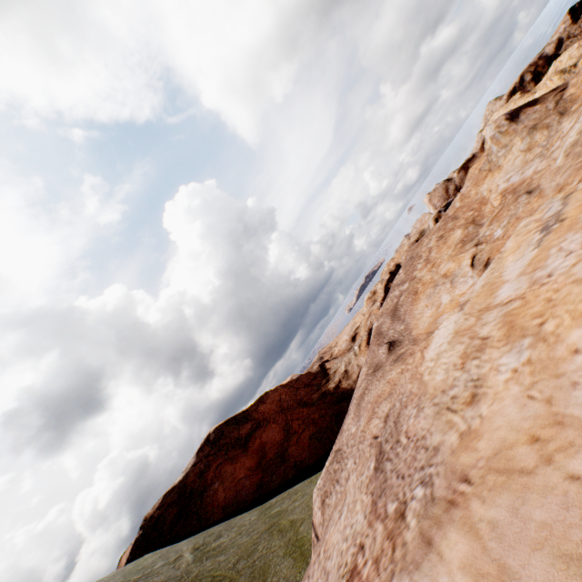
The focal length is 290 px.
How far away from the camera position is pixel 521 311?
21.0ft

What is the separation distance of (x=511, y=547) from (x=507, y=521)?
12.1 inches

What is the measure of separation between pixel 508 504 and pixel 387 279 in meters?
38.3

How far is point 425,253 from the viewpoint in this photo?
74.0ft

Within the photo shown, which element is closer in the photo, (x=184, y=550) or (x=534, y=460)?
(x=534, y=460)

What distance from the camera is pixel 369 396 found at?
13.0 m

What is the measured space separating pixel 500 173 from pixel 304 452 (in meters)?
25.6

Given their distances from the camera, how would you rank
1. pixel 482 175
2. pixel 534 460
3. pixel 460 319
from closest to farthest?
pixel 534 460
pixel 460 319
pixel 482 175

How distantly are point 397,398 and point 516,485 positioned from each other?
18.2ft

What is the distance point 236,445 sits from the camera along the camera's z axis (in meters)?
25.2

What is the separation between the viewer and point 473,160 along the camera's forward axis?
5269 centimetres

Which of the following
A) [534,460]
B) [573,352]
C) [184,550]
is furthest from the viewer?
[184,550]

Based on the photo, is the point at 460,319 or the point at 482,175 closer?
the point at 460,319

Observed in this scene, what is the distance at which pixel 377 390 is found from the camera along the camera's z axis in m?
11.9

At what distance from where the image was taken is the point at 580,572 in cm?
284

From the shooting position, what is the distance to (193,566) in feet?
45.2

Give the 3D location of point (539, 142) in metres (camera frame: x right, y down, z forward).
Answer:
(14.89, -8.90, 17.42)

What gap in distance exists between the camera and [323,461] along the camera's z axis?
858 inches

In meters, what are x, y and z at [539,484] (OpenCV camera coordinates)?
(3.19, 2.47, 3.73)

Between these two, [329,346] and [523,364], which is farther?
[329,346]

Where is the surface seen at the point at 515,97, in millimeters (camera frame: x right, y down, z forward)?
(33533, -28907, 43531)

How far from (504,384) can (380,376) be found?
856 cm

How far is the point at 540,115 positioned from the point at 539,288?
19.7 meters
